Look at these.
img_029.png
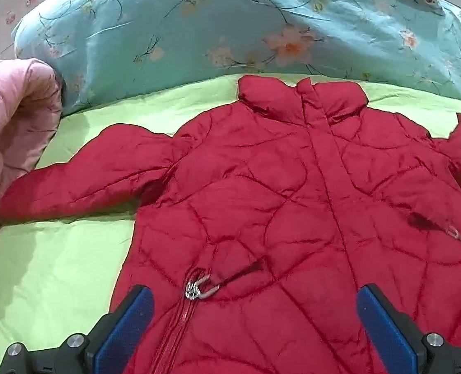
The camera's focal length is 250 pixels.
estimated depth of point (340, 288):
20.5 centimeters
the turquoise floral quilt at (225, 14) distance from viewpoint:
43.4 centimeters
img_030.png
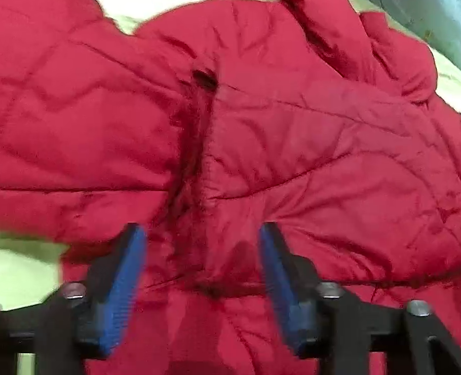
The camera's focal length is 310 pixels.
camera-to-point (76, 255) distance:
12.8 centimeters
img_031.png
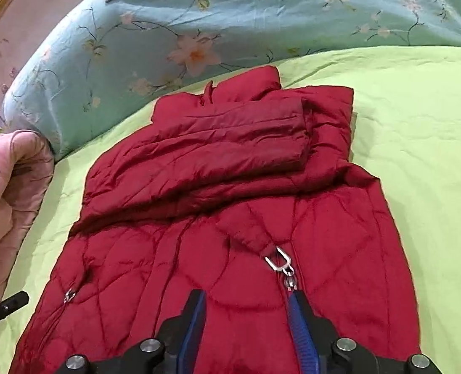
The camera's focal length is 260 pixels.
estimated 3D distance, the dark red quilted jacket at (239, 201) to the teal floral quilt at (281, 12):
40.5 centimeters
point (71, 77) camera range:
53.0 centimeters
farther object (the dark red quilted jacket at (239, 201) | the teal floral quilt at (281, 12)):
the teal floral quilt
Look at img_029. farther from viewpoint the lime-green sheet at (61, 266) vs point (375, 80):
point (375, 80)
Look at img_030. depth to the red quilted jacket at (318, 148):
16.3 centimeters
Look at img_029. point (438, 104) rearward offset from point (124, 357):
41.0 centimeters
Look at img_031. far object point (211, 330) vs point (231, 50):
point (231, 50)
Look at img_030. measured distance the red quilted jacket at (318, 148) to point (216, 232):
7.2 centimeters
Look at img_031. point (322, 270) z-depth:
18.0 centimeters
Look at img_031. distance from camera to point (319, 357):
6.3 centimeters
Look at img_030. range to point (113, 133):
11.8 centimeters
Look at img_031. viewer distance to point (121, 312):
24.2 centimeters
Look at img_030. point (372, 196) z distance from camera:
16.8 centimeters
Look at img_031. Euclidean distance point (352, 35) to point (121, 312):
61.1 centimeters
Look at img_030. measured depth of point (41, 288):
13.4 centimeters
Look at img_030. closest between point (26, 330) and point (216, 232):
point (26, 330)
